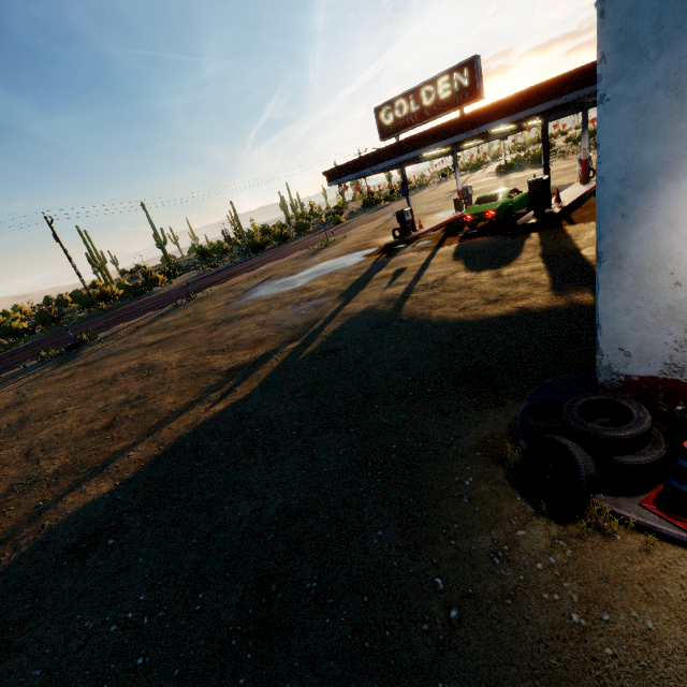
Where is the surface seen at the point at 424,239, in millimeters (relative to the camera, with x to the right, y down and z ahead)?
(4431, -5664, 18781)

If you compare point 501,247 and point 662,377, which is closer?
point 662,377

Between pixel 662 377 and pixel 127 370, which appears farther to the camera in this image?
pixel 127 370

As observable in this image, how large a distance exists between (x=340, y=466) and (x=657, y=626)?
3326 millimetres

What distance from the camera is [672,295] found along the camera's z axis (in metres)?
2.93

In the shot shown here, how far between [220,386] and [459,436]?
242 inches

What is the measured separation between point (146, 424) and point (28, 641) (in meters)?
4.49

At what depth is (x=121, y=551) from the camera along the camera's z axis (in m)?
4.68

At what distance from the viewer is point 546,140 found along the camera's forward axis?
1486 cm

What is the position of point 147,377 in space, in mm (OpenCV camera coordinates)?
(-6189, 1068, 10852)

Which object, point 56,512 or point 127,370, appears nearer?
point 56,512

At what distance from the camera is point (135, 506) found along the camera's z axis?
547 centimetres

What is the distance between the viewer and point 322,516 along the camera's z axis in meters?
4.18

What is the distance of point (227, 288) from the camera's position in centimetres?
2172

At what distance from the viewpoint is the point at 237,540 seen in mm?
4258

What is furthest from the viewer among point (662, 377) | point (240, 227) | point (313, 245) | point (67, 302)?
point (240, 227)

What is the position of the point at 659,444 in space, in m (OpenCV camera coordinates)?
(2.82, 0.90, 3.06)

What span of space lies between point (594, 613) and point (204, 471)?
5278 millimetres

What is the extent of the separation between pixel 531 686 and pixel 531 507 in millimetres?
1437

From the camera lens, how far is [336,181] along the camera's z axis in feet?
61.3

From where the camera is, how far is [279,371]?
8.50m

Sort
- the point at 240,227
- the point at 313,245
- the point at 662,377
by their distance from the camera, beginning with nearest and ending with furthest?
1. the point at 662,377
2. the point at 313,245
3. the point at 240,227

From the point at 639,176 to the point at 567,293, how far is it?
5.46m
